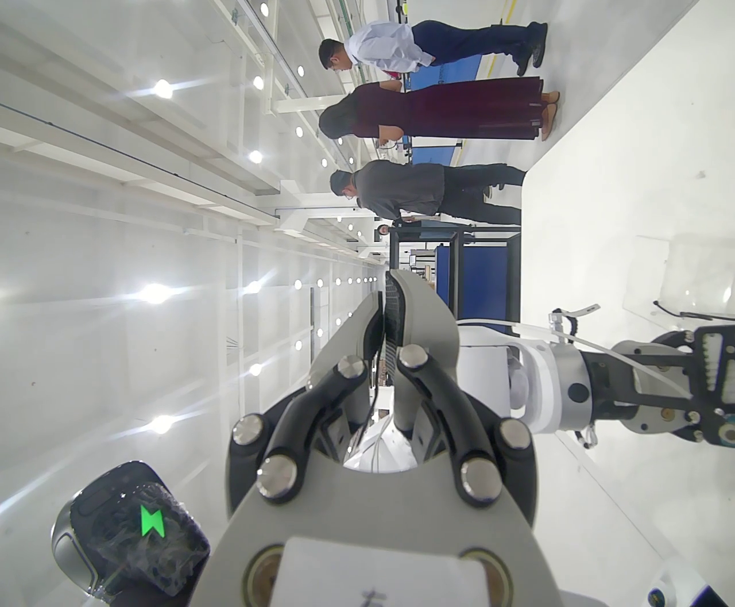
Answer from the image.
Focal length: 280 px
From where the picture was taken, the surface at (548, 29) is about 1.843m away.
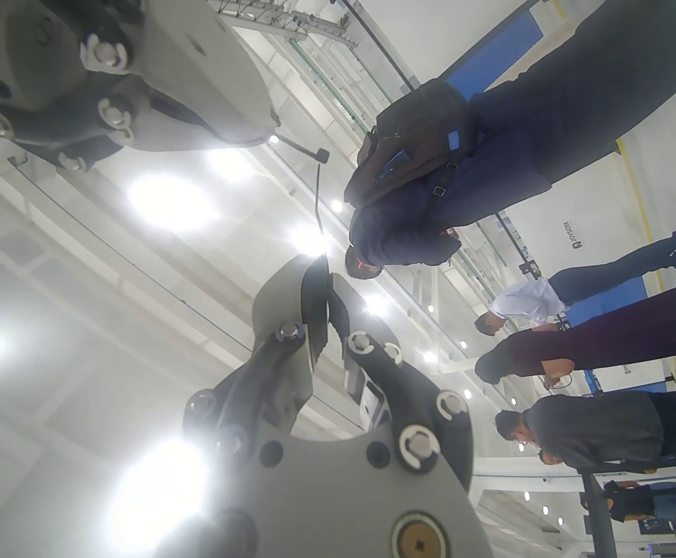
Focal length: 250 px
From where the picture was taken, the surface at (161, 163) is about 3.884m away.
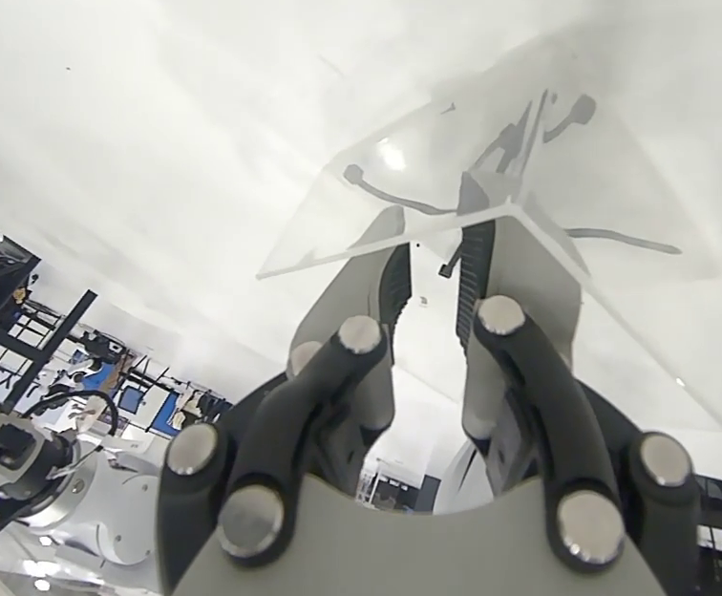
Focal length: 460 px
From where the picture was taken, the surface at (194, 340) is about 0.554m away.
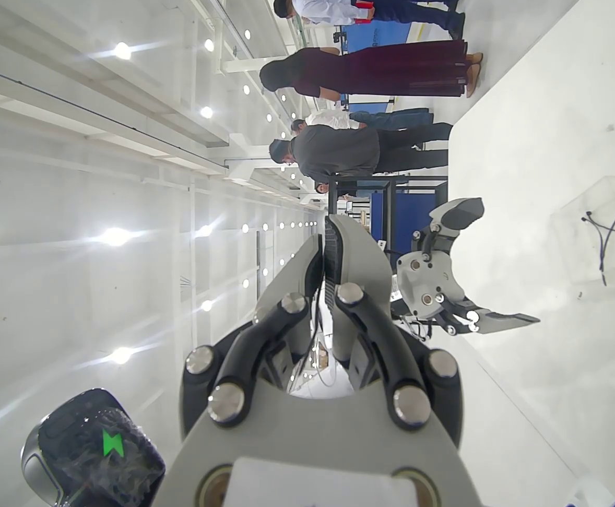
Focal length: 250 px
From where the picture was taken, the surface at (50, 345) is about 2.322m away.
